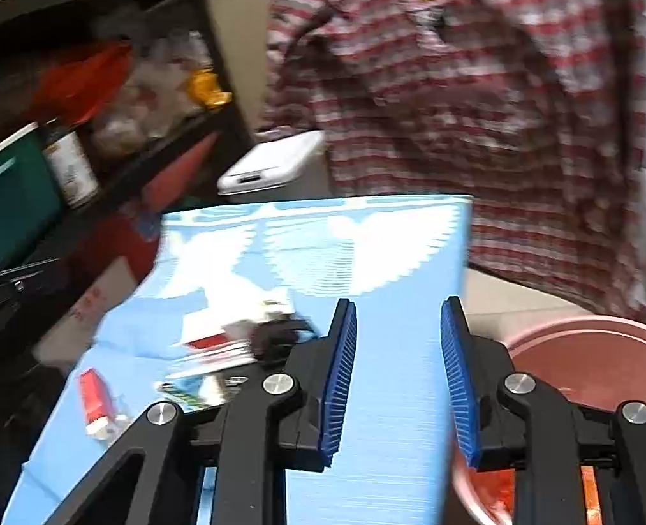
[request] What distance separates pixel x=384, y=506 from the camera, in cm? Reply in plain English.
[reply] From the viewpoint of this photo, pixel x=384, y=506 is 22.2 centimetres away.
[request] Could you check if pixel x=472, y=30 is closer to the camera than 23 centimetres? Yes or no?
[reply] No
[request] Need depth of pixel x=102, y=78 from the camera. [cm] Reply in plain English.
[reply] Measured from the camera, pixel x=102, y=78 is 60.5 centimetres away.
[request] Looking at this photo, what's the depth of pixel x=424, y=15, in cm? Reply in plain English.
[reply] Pixel x=424, y=15 has a depth from the camera of 57.0 centimetres.
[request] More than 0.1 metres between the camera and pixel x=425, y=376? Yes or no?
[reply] Yes
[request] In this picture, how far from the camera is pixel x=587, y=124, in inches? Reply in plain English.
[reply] The estimated depth of pixel x=587, y=124 from the camera is 14.8 inches.
